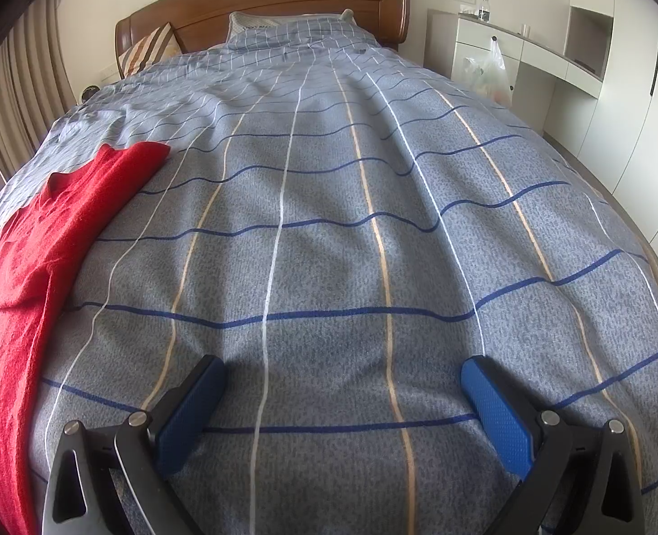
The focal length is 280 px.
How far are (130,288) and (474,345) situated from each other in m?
0.16

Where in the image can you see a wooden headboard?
(266, 0)

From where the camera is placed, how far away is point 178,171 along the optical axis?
185mm

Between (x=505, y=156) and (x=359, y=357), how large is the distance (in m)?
0.14

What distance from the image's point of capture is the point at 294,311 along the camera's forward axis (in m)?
0.11

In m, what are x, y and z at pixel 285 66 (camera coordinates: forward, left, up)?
(0.524, 0.109, 0.473)

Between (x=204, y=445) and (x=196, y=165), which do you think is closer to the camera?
(x=204, y=445)

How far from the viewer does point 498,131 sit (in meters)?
0.14

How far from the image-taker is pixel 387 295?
0.11 m

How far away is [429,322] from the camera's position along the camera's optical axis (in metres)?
0.10

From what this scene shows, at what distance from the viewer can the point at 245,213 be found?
0.15 m

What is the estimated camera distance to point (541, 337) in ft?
0.26

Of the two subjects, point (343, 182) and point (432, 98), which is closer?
point (343, 182)

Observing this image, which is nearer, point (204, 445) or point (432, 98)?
point (204, 445)

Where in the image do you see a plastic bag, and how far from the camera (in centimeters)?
(488, 72), 94.3 centimeters

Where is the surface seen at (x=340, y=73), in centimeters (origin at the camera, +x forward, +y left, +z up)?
(37.4, -1.5, 31.6)

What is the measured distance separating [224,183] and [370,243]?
107 mm

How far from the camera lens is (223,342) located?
10.0 cm

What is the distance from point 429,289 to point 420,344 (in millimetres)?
25

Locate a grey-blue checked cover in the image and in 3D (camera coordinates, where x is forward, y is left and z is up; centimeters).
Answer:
(362, 193), at (14.7, -1.8, 4.0)
